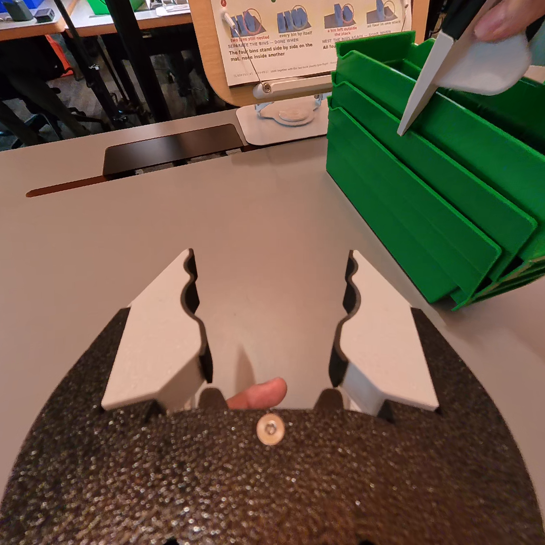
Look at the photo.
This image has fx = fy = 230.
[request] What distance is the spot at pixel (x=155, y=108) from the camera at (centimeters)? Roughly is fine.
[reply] 65 centimeters
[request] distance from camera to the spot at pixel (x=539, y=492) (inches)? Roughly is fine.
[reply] 7 inches
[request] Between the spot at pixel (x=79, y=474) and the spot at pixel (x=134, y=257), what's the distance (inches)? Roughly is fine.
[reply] 12 inches
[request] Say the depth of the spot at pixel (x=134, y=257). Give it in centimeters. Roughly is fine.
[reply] 30 centimeters
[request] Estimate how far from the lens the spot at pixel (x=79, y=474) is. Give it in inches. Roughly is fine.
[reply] 2 inches
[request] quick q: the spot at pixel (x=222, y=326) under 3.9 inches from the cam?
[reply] No
